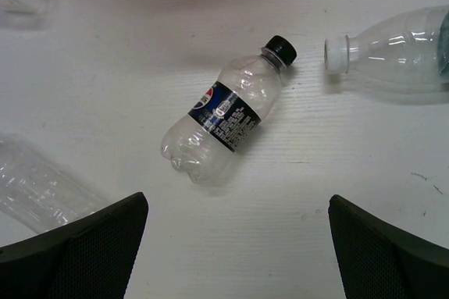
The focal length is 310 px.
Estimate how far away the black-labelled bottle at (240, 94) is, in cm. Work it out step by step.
Real span ≈ 15.4 cm
Endpoints: (178, 170), (285, 40)
Span in the image = √((285 - 178)² + (170 - 40)²) = 168 px
Distance = focal length · real span / span in the image = 310 · 15.4 / 168 = 28.4 cm
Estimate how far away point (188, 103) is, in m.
0.331
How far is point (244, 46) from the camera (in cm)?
32.4
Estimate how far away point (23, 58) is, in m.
0.367
